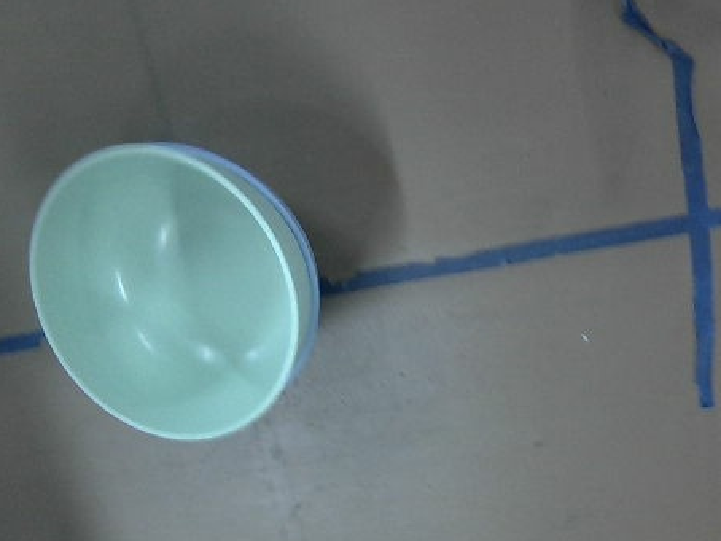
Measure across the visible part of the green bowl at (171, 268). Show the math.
Actual span ≈ 13.4 cm
Edge pixels: (49, 192), (291, 380)
Span in pixels = √((291 - 49)² + (380 - 192)²) = 306 px
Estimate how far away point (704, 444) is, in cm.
40.1
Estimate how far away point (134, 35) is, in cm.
35.7
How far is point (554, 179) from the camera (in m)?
0.36
